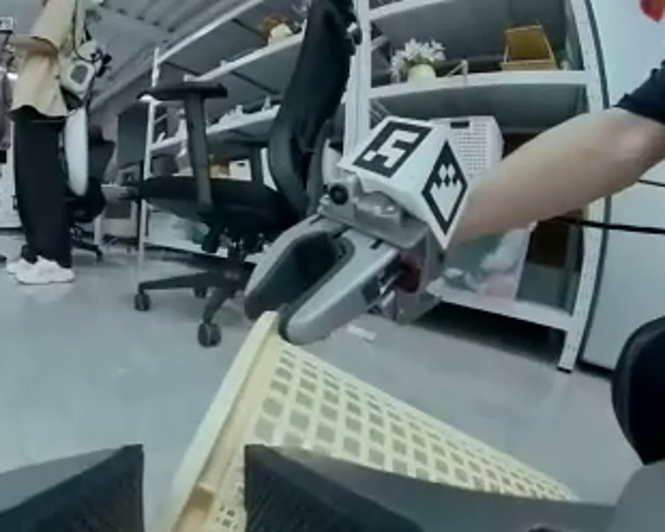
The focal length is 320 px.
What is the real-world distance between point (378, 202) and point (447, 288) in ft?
4.056

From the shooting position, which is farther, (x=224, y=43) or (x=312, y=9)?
(x=224, y=43)

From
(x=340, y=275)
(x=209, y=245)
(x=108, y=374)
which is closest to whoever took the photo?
(x=340, y=275)

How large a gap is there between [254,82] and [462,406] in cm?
237.6

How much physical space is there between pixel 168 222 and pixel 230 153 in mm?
821

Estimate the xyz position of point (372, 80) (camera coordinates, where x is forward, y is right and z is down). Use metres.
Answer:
(2.119, 0.327, -1.204)

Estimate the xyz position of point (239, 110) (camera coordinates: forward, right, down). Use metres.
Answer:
(1.962, -0.537, -1.022)

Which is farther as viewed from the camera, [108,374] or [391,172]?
[108,374]

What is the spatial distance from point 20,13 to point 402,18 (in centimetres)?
421.0

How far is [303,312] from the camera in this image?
217 millimetres

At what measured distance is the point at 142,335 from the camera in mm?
771

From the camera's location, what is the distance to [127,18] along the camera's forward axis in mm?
2844

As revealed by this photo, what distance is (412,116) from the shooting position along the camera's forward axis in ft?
5.582

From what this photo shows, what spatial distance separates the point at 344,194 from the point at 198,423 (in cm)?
42.1

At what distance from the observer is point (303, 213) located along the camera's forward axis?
3.134 ft

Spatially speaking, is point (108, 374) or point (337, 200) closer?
point (337, 200)

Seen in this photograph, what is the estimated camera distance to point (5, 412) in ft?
0.959

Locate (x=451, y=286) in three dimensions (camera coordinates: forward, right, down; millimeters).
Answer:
(1400, 486, 78)

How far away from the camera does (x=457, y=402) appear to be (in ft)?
2.501

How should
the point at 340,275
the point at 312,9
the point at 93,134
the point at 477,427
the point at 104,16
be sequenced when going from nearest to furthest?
the point at 340,275, the point at 477,427, the point at 312,9, the point at 93,134, the point at 104,16

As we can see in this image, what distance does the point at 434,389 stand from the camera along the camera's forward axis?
2.665 ft

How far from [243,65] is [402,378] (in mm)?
2060

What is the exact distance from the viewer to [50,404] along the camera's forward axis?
1.184 ft
